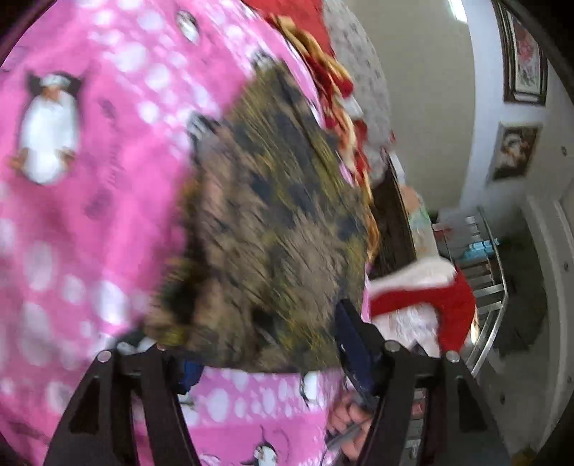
Compare the depth of the point at x=394, y=196 and the point at x=208, y=137; which is closer to the camera?
=> The point at x=208, y=137
Of the point at x=115, y=315 and the point at x=290, y=62, is the latter farther from the camera? Reply YES or NO.
=> YES
Is it the case that the point at x=197, y=403 is closer to the camera than the point at x=284, y=273? Reply YES or NO.
=> YES
